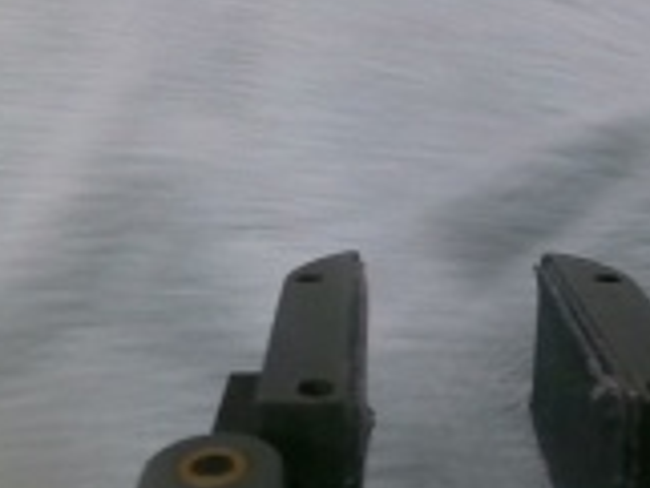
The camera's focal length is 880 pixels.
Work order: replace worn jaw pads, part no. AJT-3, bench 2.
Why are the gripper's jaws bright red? They aren't red; they're dark grey or black.
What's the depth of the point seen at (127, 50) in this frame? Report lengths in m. 0.213 m.
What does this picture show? Two dark gripper jaws are held open in front of a blurry, pale grey surface with soft shadows on it.
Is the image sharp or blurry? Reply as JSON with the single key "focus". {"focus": "blurry"}
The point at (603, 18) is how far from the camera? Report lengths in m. 0.190 m.
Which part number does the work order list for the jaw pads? AJT-3
